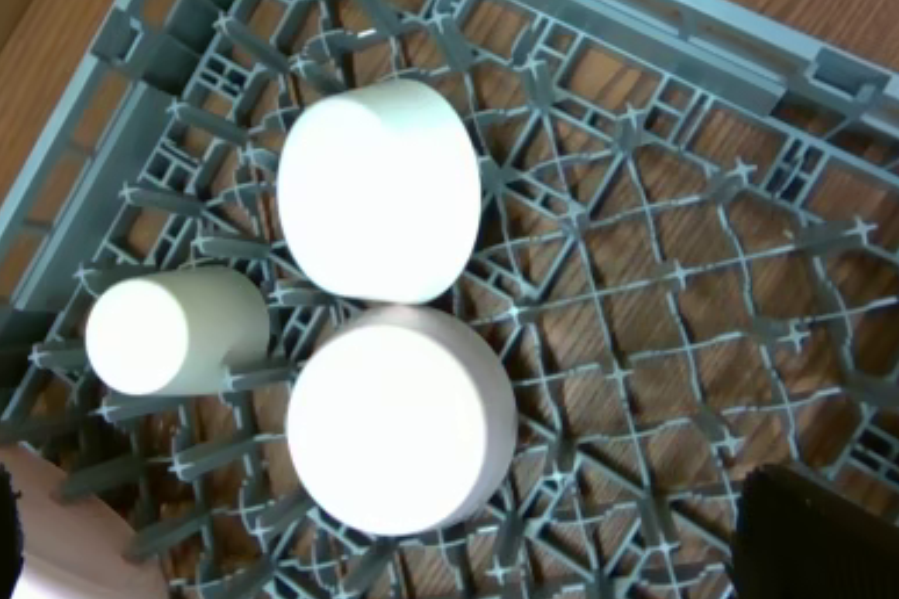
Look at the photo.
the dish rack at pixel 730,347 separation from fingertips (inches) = 14
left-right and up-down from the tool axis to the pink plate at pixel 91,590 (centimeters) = left 12 and down 21
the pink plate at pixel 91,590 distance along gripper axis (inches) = 6
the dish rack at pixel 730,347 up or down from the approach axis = down
